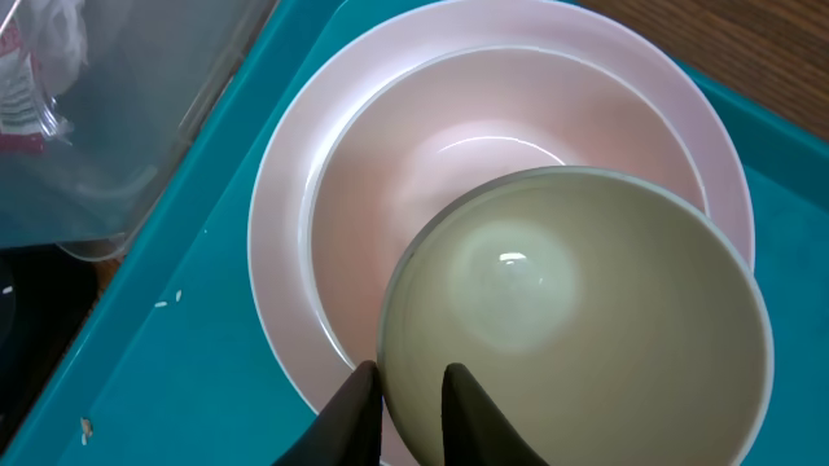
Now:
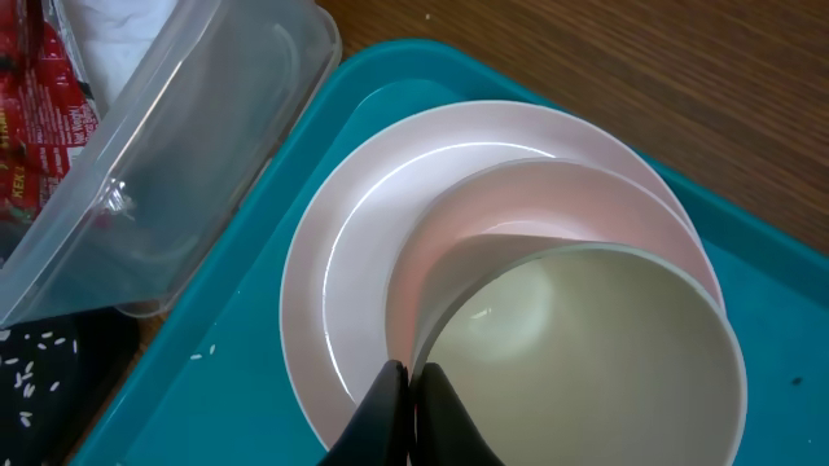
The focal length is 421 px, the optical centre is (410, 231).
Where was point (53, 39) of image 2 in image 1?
out of view
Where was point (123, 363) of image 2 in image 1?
[79, 311]
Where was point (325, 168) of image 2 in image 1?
[299, 87]
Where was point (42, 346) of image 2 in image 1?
out of view
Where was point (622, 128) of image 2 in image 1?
[648, 34]
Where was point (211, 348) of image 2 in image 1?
[177, 295]
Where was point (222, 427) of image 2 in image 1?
[193, 380]
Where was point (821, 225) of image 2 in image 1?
out of view
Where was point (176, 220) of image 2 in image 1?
[128, 150]
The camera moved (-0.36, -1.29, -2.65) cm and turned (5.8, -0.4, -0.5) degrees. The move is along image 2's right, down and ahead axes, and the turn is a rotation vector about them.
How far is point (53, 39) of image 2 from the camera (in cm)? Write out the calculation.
Same point in image 1: out of view, so can't triangulate
Depth by eye: about 19.9 cm
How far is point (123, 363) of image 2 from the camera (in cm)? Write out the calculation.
Same point in image 1: (79, 311)
Lens distortion: small
With the camera's turn undone = (79, 311) rotated by (-5.8, 0.4, 0.5) degrees = (75, 353)
Shift in x = 75 - 123 = -48 px
Pixels from centre = 75 - 410 = -335 px
Depth = (focal length * move right - pixels from centre * move ahead) / shift = (421 * (-0.36) - (-335) * (-2.65)) / (-48) = (-151.56 - 887.75) / (-48) = -1039.31 / (-48) = 21.7 cm
